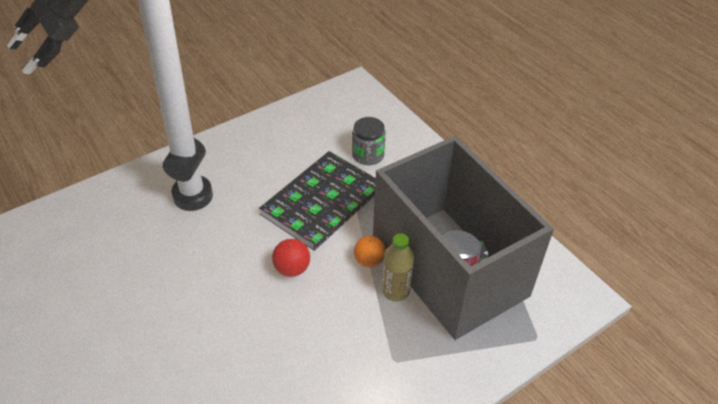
Input: What's the z-distance of the bottle at (397, 269) from the camera?
Output: 4.5 feet
Input: Could you estimate how far point (33, 6) is from the camera?
Output: 4.5 feet
Input: How far into the scene is the book at (320, 199), counting from the camera?
Output: 5.2 feet
Input: Is it point (582, 212) or point (346, 297) that's farther from the camera?
Output: point (582, 212)
Input: Is the camera more than 10 feet away from the jar at (369, 141)? Return a boolean.
Output: false
Input: What is the depth separation between point (449, 240) and point (313, 94), the farther of the two?
Output: 1.6 feet
Input: Along the viewing direction, how far away is point (317, 178)?
Output: 5.4 feet
